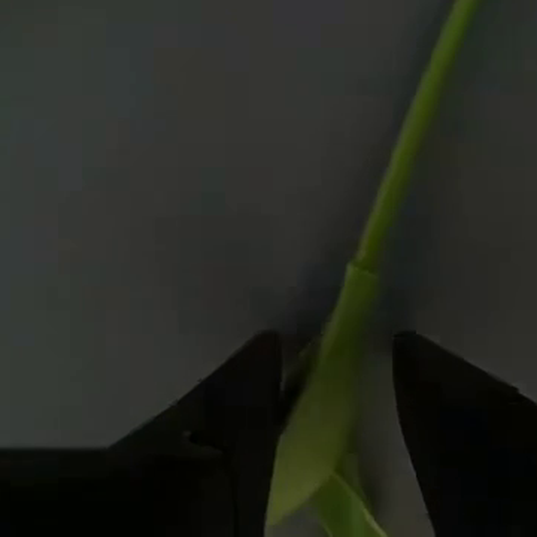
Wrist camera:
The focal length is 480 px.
### Give the lateral move that would center the gripper on the green stem @ (394, 178). Give it in metres. Use signs: + is right.
0.011

### What's the distance to the green stem @ (394, 178) from the camera position in metres?
0.106

### In the robot's wrist image, does the tool tip move up or down to aim at the green stem @ (394, 178)?
up

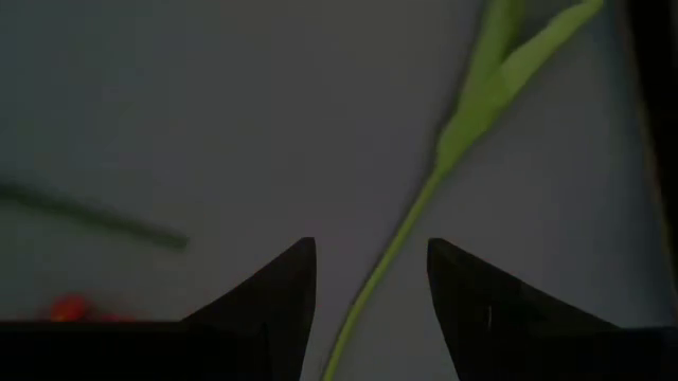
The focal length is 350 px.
### Give the lateral move that would center the gripper on the bare green leafy stem @ (465, 133). Give it in metres. Use signs: + is right.
0.048

### What's the distance to the bare green leafy stem @ (465, 133) from the camera position in metres?
0.164

### In the robot's wrist image, does the tool tip move up or down to aim at the bare green leafy stem @ (465, 133)?
up

